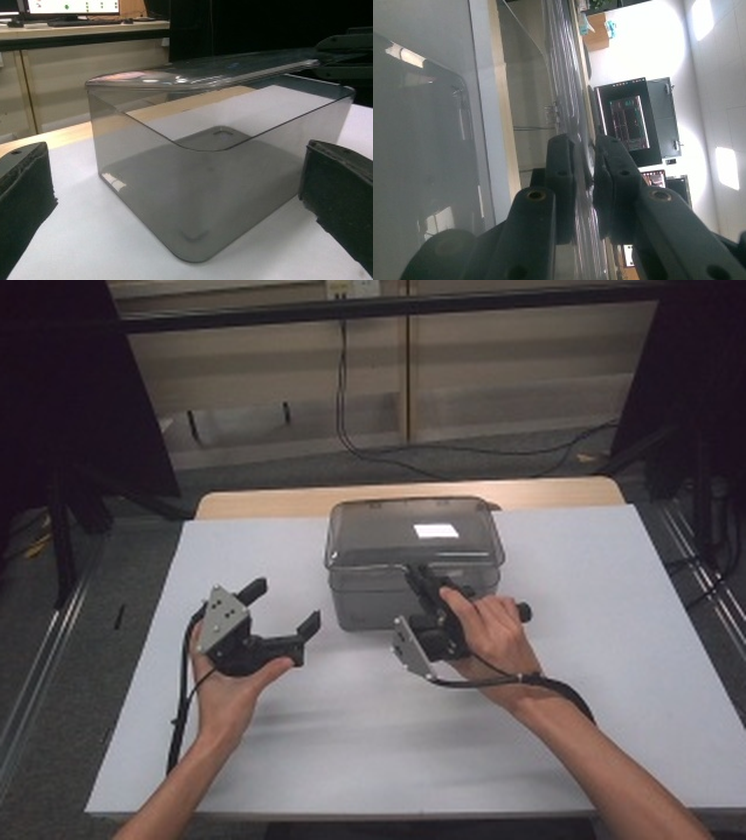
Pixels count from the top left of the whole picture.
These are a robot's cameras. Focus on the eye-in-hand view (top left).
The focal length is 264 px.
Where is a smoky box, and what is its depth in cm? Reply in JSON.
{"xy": [206, 194], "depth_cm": 16.7}
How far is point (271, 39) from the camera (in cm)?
130.3
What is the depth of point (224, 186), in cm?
17.3
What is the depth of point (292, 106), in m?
0.323
